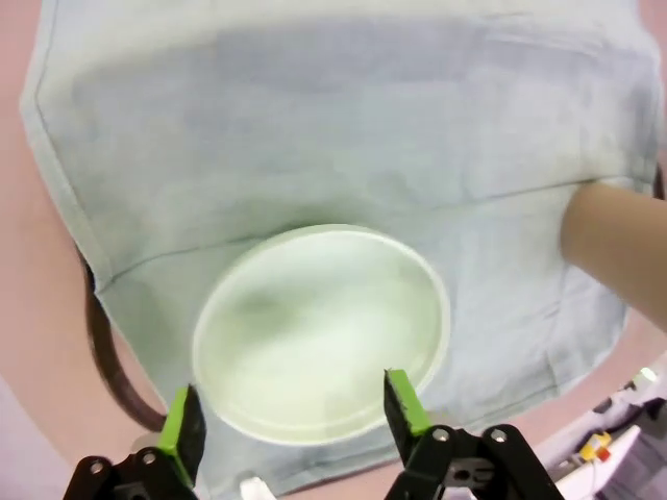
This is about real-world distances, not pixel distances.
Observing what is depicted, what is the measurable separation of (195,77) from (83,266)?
113 mm

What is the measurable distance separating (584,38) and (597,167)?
98 millimetres

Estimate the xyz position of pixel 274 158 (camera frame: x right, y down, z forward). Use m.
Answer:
(-0.024, -0.047, 0.174)

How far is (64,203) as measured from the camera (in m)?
0.139

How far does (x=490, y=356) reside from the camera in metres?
0.267

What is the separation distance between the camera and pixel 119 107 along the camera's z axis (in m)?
0.135

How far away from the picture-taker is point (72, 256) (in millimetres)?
169

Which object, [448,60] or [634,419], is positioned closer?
[448,60]

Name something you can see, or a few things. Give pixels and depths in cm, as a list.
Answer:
- bowl (324, 329): 19.1 cm

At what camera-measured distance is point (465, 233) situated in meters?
0.217

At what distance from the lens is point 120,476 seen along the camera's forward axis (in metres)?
0.087

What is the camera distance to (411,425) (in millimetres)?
111

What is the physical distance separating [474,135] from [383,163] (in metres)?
0.056

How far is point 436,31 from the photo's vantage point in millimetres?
153

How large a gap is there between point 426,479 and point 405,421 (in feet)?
0.100

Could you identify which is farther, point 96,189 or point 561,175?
point 561,175

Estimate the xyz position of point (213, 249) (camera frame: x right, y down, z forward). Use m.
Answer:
(-0.056, -0.004, 0.184)

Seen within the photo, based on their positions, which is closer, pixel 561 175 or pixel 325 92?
pixel 325 92
